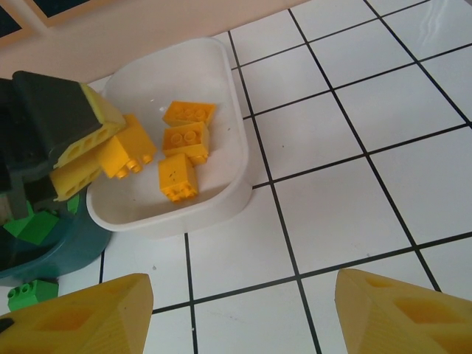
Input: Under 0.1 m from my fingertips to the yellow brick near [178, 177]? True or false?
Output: False.
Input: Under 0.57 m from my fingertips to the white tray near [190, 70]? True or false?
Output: True.
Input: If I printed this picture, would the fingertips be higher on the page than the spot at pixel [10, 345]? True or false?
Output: True.
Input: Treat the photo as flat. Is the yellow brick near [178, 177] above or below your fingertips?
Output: Above.
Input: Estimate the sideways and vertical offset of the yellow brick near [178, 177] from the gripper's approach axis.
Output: 0.062 m left / 0.059 m down.
